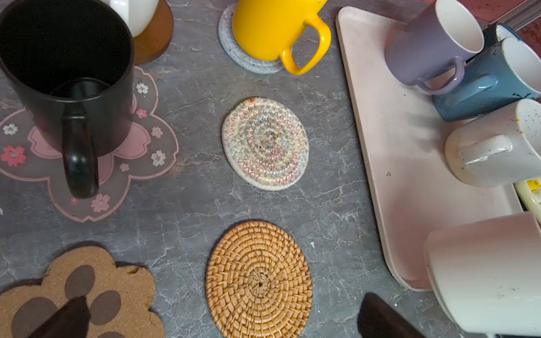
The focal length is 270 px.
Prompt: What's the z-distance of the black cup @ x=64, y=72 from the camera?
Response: 21.4 cm

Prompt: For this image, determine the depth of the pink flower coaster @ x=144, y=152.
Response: 24.8 cm

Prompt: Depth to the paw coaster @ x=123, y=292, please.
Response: 20.8 cm

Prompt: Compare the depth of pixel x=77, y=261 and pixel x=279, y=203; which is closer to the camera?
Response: Pixel x=77, y=261

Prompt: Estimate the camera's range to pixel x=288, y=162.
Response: 31.8 cm

